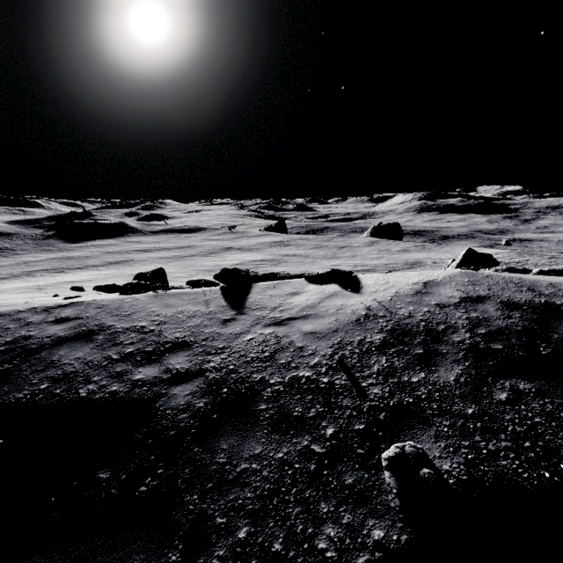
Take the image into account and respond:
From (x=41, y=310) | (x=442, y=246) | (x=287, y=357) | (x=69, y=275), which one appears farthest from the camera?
(x=442, y=246)

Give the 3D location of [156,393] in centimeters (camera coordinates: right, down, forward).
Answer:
(-196, 175, 440)

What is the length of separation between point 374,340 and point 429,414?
161 centimetres

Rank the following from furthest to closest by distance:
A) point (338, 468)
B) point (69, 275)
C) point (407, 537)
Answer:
1. point (69, 275)
2. point (338, 468)
3. point (407, 537)

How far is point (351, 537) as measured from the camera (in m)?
2.53

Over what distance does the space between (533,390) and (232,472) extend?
4003 millimetres

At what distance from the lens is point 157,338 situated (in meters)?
5.89

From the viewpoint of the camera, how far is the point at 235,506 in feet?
9.46

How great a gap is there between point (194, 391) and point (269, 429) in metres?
1.43

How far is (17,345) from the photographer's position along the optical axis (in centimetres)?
578

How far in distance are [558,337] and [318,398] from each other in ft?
13.7

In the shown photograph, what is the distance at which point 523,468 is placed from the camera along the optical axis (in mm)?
2877

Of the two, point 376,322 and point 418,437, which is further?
point 376,322

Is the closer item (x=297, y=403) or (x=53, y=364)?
(x=297, y=403)

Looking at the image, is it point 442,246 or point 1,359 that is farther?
point 442,246

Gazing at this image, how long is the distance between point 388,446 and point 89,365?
5.06m

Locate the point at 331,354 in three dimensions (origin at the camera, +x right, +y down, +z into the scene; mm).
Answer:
(848, 1238, 4801)

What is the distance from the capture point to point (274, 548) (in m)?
2.54

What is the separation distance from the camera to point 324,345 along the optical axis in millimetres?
5043

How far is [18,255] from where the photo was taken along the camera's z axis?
72188 mm

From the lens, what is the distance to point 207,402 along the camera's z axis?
412 cm

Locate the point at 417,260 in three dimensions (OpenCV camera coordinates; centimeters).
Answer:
(2713, -413, 5619)

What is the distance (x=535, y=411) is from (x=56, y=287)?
151 ft
